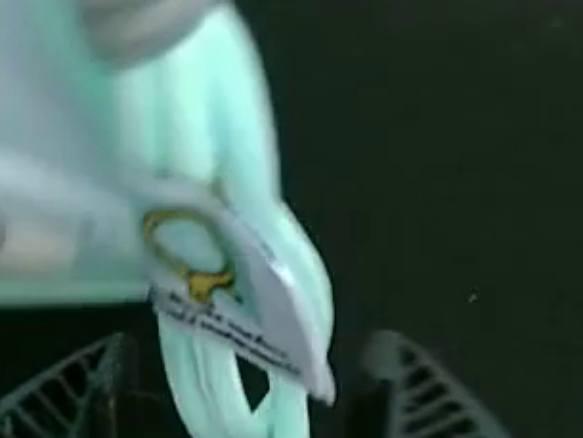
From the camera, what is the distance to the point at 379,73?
296 millimetres

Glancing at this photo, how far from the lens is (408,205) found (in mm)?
266

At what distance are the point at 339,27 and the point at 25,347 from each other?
0.530ft

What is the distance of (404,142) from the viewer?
0.28 meters

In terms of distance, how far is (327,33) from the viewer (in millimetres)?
308

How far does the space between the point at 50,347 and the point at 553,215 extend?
0.496ft

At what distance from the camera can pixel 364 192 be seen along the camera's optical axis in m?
0.27

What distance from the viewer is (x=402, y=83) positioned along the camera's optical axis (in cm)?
29.4

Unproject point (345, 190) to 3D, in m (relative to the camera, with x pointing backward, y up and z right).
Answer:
(-0.267, 0.009, 0.016)

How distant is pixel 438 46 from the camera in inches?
12.01

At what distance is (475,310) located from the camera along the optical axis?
24.4 cm

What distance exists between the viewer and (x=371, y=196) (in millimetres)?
266

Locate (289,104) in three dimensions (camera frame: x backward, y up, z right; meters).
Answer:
(-0.286, 0.037, -0.001)

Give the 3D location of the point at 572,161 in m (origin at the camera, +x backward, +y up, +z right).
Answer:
(-0.280, 0.017, 0.084)
